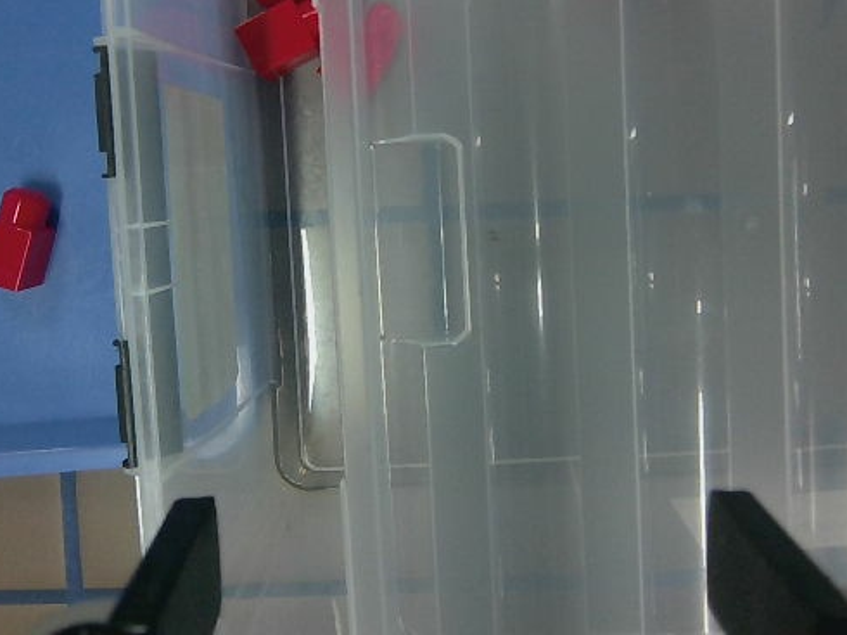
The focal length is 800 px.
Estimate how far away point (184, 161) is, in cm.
36.6
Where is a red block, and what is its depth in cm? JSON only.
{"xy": [12, 253], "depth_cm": 46.9}
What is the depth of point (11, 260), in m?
0.469
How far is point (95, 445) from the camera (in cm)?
48.8
